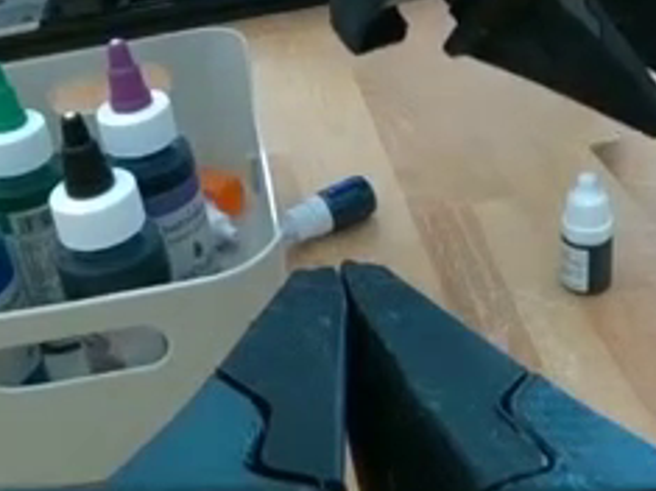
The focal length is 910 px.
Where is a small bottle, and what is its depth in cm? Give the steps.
Pixel: (584, 272)
Opposite edges: (584, 294), (590, 174)
Size in pixels = √((590 - 584)² + (294 - 174)²) = 120 px
Actual size ≈ 4.6 cm
Depth = focal length × actual size / size in pixels = 910 × 4.6 / 120 = 34.9 cm
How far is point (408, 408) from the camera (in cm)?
7.6
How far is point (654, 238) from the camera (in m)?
0.369
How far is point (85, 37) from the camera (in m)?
0.662
